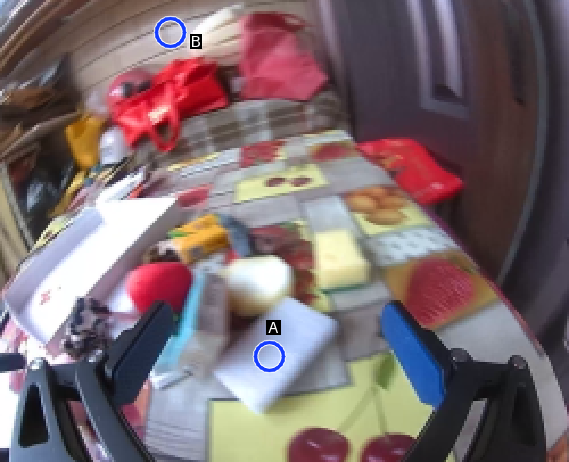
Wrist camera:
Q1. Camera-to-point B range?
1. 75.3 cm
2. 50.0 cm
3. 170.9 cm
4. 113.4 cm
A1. 1

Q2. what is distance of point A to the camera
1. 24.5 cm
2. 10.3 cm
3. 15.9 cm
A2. 3

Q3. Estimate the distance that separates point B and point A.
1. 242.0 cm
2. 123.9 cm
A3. 2

